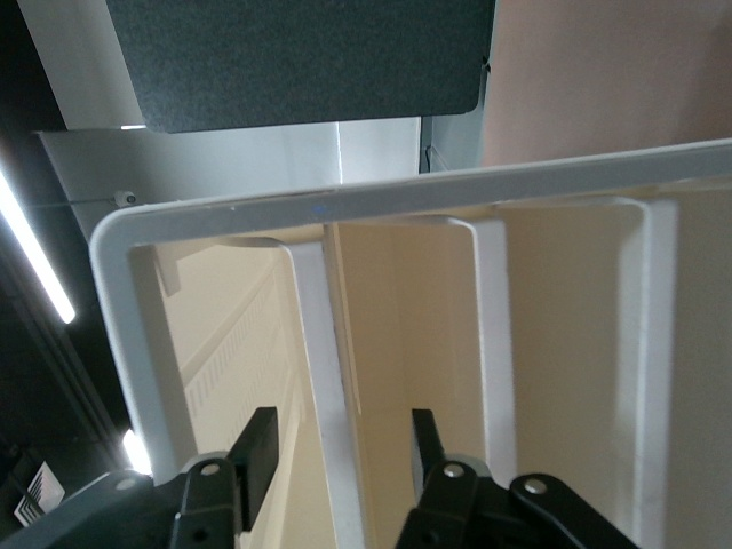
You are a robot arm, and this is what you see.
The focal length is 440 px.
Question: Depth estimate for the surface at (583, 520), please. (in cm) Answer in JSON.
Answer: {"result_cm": 9.5}

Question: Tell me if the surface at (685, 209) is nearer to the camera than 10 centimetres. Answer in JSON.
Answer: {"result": false}

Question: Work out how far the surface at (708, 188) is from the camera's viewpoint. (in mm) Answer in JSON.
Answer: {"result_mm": 173}

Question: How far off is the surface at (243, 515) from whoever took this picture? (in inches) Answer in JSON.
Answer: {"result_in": 4.9}

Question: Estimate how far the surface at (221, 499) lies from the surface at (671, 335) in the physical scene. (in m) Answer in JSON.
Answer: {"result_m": 0.176}

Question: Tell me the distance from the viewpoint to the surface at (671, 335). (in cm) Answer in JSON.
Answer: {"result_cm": 17.7}

